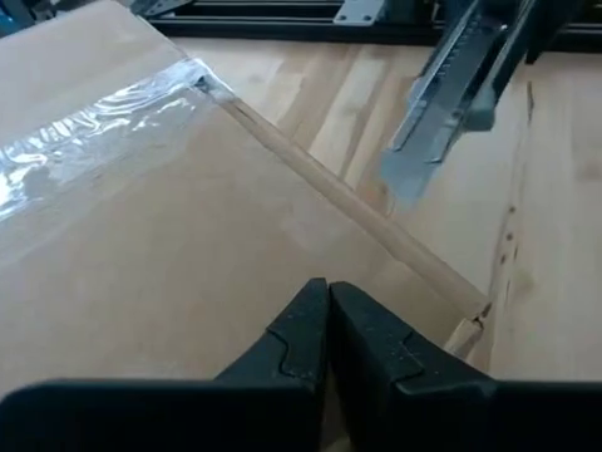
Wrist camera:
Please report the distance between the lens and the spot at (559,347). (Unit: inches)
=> 8.3 inches
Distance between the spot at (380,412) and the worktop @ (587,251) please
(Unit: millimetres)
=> 229 millimetres
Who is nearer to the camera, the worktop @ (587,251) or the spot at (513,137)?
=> The worktop @ (587,251)
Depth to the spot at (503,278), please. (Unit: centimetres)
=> 23.6 centimetres
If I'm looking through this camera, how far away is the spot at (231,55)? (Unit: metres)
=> 0.408 metres
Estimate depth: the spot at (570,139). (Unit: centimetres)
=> 28.1 centimetres
